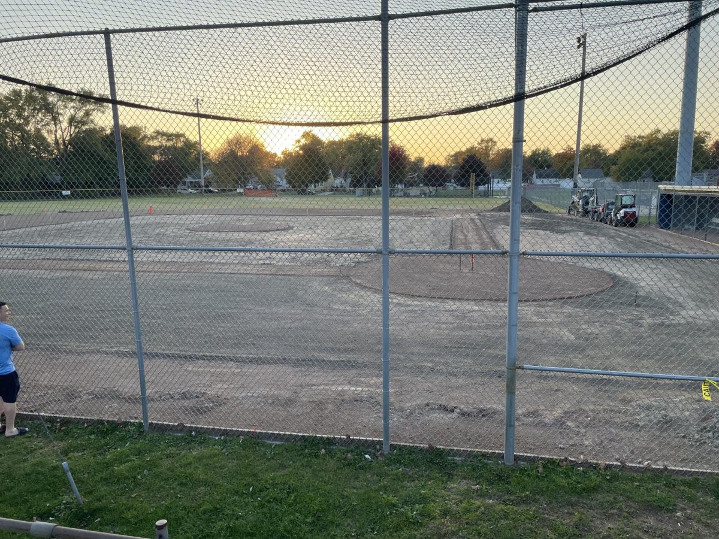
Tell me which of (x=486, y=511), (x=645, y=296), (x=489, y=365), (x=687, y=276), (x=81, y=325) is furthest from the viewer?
(x=687, y=276)

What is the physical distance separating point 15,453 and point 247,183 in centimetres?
383

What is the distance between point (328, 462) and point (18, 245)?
15.1ft

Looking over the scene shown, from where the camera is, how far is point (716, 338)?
33.2ft

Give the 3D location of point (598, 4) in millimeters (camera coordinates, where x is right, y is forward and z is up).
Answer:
(2052, 4367, 2279)

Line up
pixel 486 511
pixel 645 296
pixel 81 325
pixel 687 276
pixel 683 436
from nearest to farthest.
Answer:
pixel 486 511 < pixel 683 436 < pixel 81 325 < pixel 645 296 < pixel 687 276

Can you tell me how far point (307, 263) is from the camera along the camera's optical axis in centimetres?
1942

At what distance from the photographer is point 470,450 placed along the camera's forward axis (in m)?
5.36

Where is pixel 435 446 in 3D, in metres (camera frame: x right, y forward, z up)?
(0.82, 5.48, -1.91)

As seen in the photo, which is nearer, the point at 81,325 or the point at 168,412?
the point at 168,412

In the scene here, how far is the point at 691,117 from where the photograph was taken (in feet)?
14.7

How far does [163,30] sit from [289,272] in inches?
501

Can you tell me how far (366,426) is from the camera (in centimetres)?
613

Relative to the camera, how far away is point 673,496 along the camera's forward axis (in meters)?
4.54

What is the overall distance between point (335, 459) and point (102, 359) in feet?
17.9

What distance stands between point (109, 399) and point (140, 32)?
472 cm

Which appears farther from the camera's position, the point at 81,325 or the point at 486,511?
the point at 81,325

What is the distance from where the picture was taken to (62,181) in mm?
6789

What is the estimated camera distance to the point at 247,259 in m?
20.6

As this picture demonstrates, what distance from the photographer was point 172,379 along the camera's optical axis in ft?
25.4

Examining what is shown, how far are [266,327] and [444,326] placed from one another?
383cm

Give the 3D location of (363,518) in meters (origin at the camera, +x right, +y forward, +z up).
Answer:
(0.04, 4.31, -2.11)

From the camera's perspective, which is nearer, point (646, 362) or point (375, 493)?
point (375, 493)
